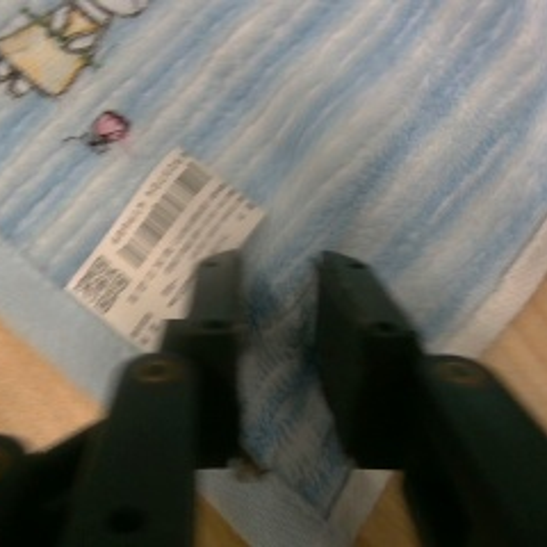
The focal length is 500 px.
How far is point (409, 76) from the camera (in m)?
0.126
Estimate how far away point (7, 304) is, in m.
0.113
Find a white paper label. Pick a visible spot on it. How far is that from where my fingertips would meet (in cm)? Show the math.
Where the fingertips would meet: at (268, 302), depth ≈ 11.2 cm
White paper label: at (162, 242), depth ≈ 11.3 cm
Ahead = object depth − fingertip depth = 11.3 − 11.2 = 0.1 cm
Right of the fingertips ≈ -2.4 cm
Down from the fingertips ≈ -1.3 cm
Straight-line distance = √(ahead² + right² + down²) = √(0.1² + (-2.4)² + (-1.3)²) = 2.7 cm
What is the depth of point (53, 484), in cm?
6.2
